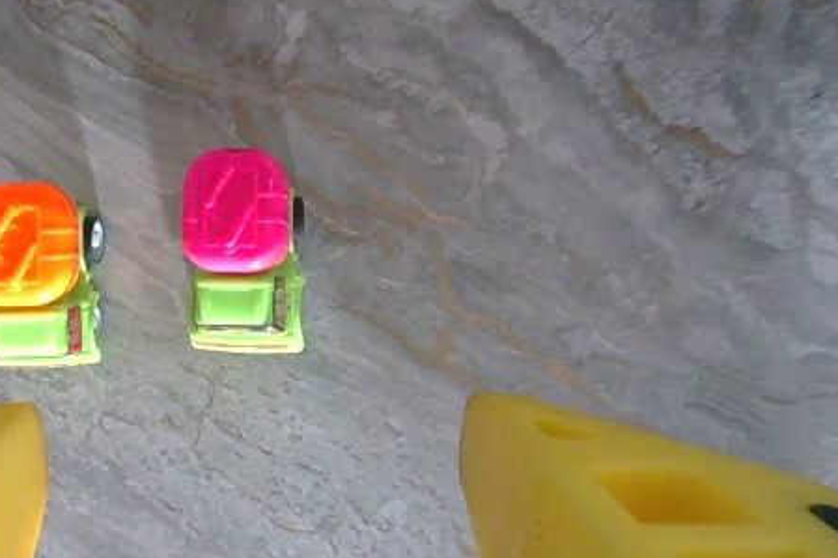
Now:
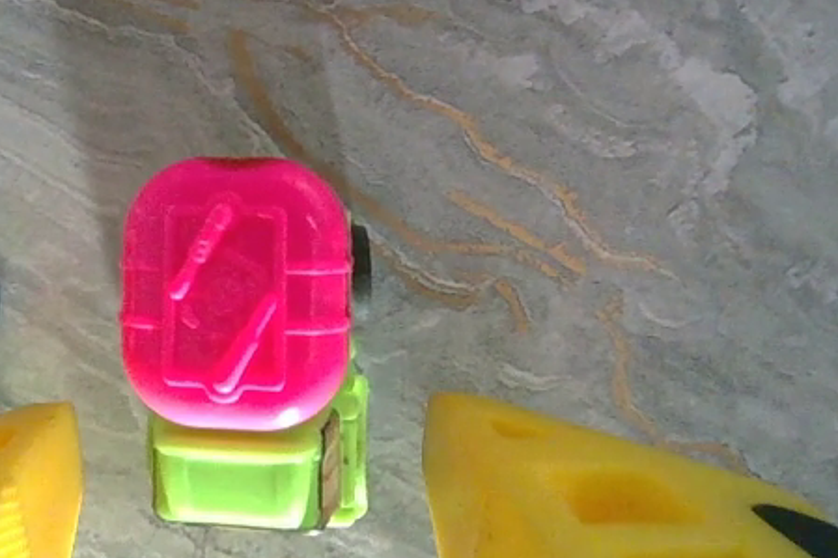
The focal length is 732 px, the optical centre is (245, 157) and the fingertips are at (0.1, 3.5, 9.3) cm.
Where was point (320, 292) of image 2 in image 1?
[272, 204]
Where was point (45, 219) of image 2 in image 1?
[131, 196]
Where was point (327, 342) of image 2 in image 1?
[276, 227]
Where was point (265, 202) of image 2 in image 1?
[249, 165]
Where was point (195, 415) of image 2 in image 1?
[215, 262]
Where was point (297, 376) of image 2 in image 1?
[261, 242]
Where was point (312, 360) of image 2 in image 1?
[269, 235]
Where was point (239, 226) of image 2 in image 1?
[237, 175]
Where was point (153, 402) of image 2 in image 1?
[196, 257]
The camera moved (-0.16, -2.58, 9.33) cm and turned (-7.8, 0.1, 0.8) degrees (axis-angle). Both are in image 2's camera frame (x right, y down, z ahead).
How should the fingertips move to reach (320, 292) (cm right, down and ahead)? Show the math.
In image 1: (272, 204)
Lens distortion: small
With the camera's turn undone = (272, 204) rotated by (7.8, -0.1, -0.8) degrees = (271, 104)
Shift in y = 104 - 292 = -188 px
Pixels from centre = 104 - 157 = -53 px
Depth = (focal length × move down - pixels from centre × move ahead) / shift = (732 × (-2.58) - (-53) × 9.33) / (-188) = (-1888.56 - (-494.49)) / (-188) = -1394.07 / (-188) = 7.4 cm
Right of the camera = (x - centre x) × depth / focal length = (320 - 245) × 7.4 / 732 = 0.8 cm
Down from the camera = (y - centre y) × depth / focal length = (292 - 157) × 7.4 / 732 = 1.4 cm
From the fingertips = (right, down, depth) - fingertips = (0.8, 1.4, 7.4) - (0.1, 3.5, 9.3) = (0.7, -2.1, -1.9) cm
Would the fingertips close on that exact spot? no
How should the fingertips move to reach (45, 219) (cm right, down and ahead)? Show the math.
In image 1: (131, 196)
Lens distortion: small
With the camera's turn undone = (131, 196) rotated by (7.8, -0.1, -0.8) degrees = (129, 98)
Shift in y = 98 - 219 = -121 px
Pixels from centre = 98 - 157 = -59 px
Depth = (focal length × move down - pixels from centre × move ahead) / shift = (732 × (-2.58) - (-59) × 9.33) / (-121) = (-1888.56 - (-550.47)) / (-121) = -1338.09 / (-121) = 11.1 cm
Right of the camera = (x - centre x) × depth / focal length = (45 - 245) × 11.1 / 732 = -3.0 cm
Down from the camera = (y - centre y) × depth / focal length = (219 - 157) × 11.1 / 732 = 0.9 cm
From the fingertips = (right, down, depth) - fingertips = (-3.0, 0.9, 11.1) - (0.1, 3.5, 9.3) = (-3.1, -2.6, 1.8) cm
Would the fingertips close on that exact spot? no
